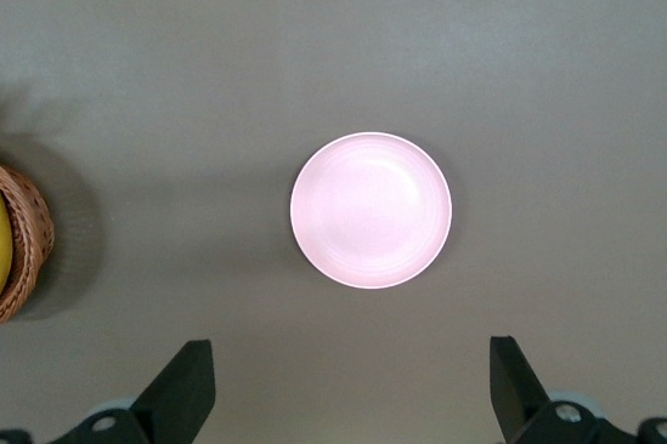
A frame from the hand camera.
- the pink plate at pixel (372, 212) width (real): 20 centimeters
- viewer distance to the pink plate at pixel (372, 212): 59 centimeters
